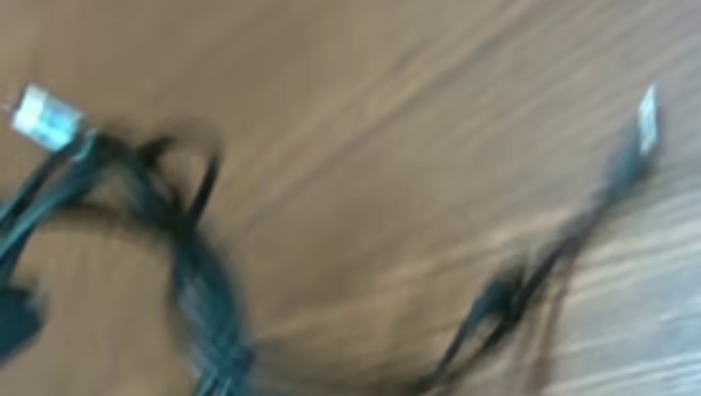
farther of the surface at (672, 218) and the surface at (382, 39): surface at (382, 39)
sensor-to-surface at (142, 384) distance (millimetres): 550
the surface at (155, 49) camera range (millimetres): 629
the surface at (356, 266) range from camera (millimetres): 467
